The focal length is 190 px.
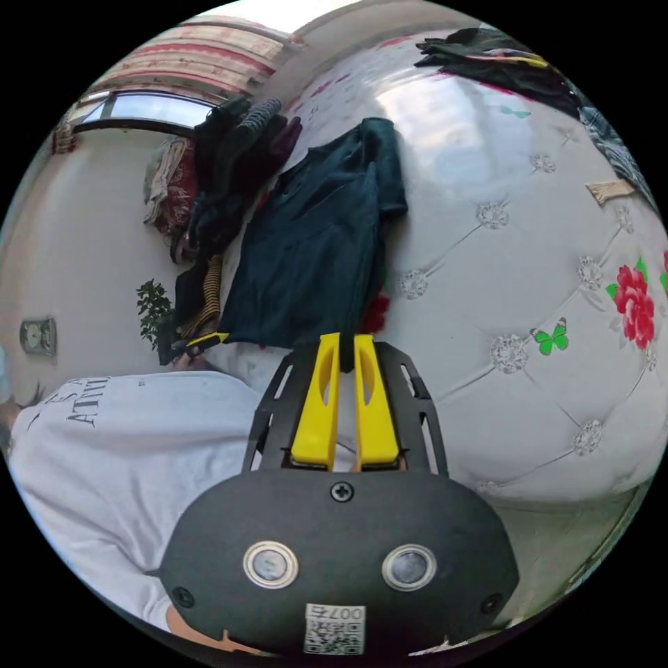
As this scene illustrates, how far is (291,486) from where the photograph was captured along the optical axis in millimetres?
45

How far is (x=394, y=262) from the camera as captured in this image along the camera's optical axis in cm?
26.3

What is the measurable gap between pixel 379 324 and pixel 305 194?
0.411 meters

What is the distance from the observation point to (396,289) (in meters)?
0.260

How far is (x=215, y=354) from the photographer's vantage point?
0.888 m

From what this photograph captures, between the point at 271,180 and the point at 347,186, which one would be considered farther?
the point at 271,180

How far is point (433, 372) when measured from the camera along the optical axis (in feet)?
0.720

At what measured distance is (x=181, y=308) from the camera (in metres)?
0.860

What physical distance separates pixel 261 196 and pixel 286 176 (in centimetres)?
26.1

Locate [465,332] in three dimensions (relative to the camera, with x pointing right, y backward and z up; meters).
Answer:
(0.153, -0.196, 0.009)

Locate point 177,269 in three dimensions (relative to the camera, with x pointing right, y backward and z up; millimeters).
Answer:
(-1535, -1462, 687)

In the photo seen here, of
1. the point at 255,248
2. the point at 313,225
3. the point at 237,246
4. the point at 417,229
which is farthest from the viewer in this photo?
the point at 237,246

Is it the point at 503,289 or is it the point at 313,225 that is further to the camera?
the point at 313,225

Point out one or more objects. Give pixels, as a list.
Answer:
- white shirt (117, 444)

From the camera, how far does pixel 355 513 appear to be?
3.9 cm

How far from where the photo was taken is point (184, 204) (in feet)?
3.432

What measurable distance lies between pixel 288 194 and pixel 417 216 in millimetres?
460

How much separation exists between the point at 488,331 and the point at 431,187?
0.224 metres
